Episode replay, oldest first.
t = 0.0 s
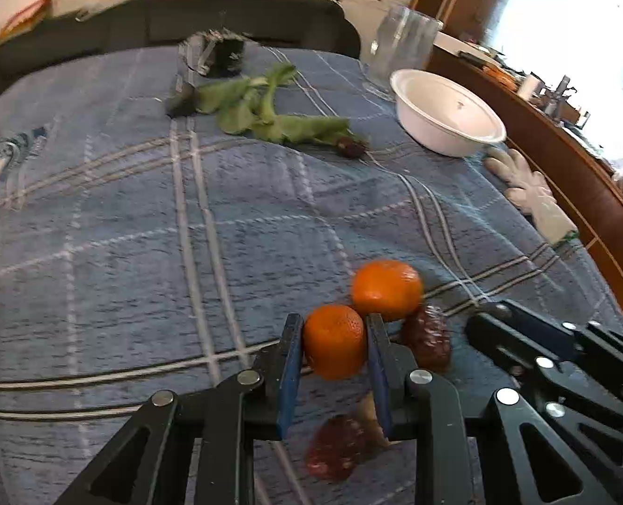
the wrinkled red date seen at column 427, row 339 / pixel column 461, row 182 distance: 20.5 centimetres.
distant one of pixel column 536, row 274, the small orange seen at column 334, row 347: Pixel column 536, row 274.
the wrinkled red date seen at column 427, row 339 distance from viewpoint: 12.6 centimetres.
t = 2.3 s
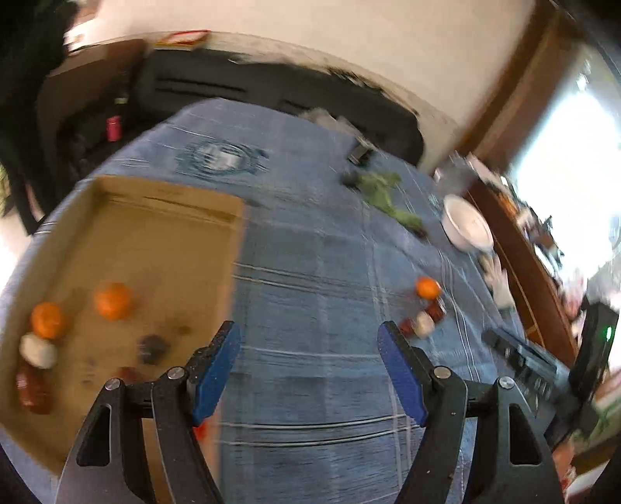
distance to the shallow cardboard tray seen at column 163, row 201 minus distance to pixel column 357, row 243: -9.3 centimetres.
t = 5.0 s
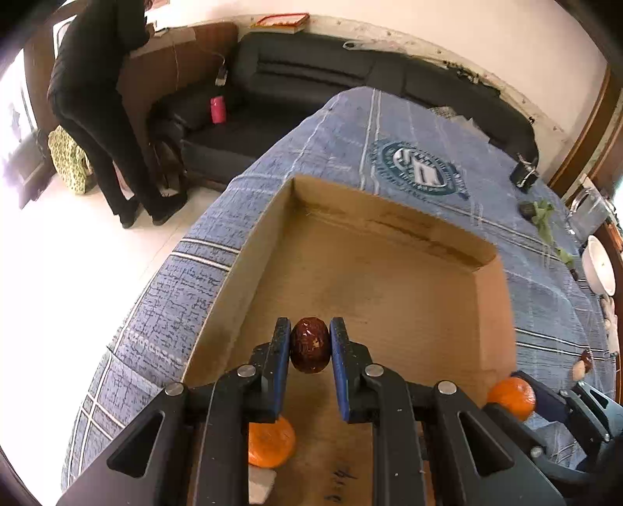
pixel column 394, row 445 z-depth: 4.6 centimetres.
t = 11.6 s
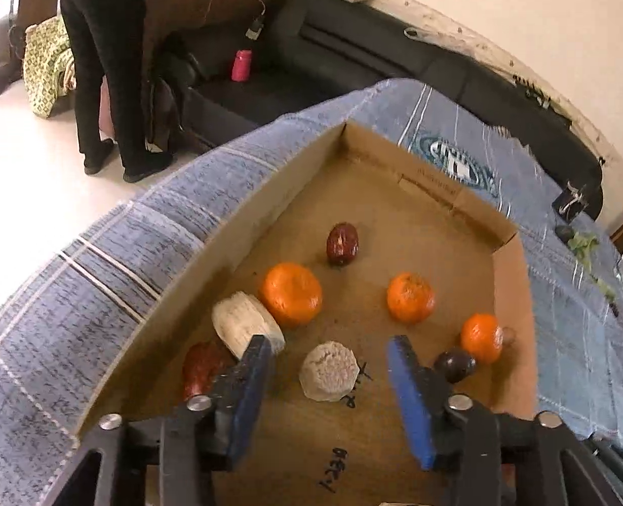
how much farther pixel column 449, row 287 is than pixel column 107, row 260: 8.0 centimetres.
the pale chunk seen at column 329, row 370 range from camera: 13.9 centimetres.
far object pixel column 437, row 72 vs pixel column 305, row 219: Pixel column 437, row 72.
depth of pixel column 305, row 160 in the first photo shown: 19.2 centimetres.
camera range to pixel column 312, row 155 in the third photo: 25.2 centimetres.
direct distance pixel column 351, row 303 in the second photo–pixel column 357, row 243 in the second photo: 9.7 centimetres.
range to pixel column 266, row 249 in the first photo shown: 15.6 centimetres.
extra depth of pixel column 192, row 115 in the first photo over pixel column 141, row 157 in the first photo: 5.9 centimetres.
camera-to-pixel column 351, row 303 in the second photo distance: 26.6 centimetres.
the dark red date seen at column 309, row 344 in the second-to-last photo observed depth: 10.6 centimetres.
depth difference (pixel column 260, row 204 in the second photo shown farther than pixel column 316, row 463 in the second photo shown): 16.3 centimetres.
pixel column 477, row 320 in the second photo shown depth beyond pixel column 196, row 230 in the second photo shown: 8.8 centimetres.
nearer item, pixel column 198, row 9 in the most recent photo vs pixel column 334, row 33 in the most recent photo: Pixel column 198, row 9 in the most recent photo.
